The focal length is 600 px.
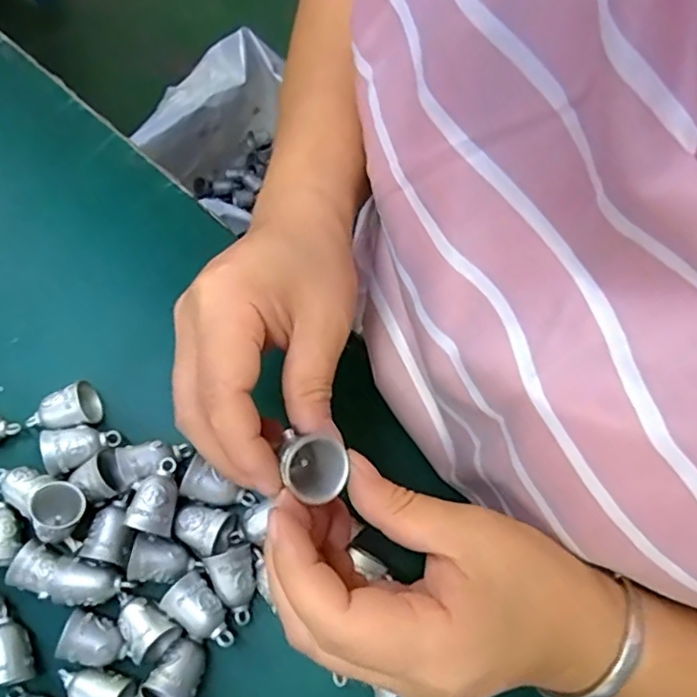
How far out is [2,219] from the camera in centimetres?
35.7

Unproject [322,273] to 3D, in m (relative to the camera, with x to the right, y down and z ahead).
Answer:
(-0.011, -0.029, 0.244)

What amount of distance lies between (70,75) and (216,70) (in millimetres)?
713

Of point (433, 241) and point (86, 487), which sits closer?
point (433, 241)

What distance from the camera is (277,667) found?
11.24 inches

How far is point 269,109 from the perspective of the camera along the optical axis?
0.815 metres

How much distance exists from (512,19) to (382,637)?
192 millimetres

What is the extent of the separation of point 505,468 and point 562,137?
122 mm

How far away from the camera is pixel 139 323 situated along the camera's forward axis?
34.0 centimetres

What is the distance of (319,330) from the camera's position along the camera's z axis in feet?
0.786

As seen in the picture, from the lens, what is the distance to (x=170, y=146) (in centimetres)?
70.1

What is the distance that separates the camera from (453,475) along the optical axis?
0.962 ft

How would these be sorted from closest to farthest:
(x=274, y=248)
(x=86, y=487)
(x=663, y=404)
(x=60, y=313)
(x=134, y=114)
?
1. (x=663, y=404)
2. (x=274, y=248)
3. (x=86, y=487)
4. (x=60, y=313)
5. (x=134, y=114)

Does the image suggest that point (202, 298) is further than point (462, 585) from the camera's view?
Yes

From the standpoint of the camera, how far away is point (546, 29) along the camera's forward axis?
195 mm

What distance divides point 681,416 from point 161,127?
65.1 centimetres

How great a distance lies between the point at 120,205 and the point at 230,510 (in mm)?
199

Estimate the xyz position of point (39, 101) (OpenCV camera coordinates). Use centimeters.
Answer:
(-19.6, -15.5, 38.0)

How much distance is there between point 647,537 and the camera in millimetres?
193

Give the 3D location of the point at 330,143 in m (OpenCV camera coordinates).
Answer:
(-0.009, -0.087, 0.268)

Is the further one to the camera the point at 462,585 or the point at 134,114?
the point at 134,114

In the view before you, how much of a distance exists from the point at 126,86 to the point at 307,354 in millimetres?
1282

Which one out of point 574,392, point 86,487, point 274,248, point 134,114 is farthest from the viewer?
point 134,114
